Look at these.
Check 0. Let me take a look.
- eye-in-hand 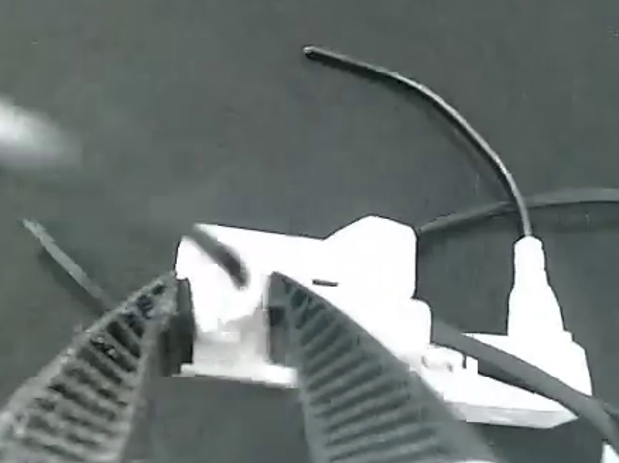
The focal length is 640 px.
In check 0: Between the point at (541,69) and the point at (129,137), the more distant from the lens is the point at (541,69).
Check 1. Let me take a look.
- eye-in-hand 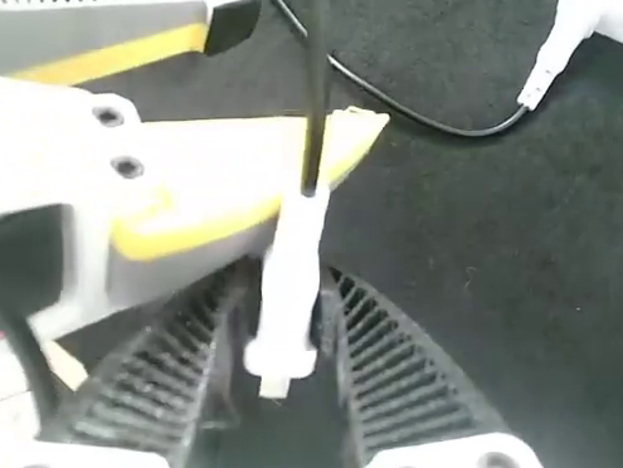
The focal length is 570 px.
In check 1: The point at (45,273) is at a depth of 81 mm.
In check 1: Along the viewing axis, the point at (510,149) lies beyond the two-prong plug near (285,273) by 107 mm.
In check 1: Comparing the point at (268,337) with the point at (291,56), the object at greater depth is the point at (291,56).
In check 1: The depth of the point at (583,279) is 208 mm.
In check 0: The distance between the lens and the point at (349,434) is 91 mm.
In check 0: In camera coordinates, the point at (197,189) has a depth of 226 mm.
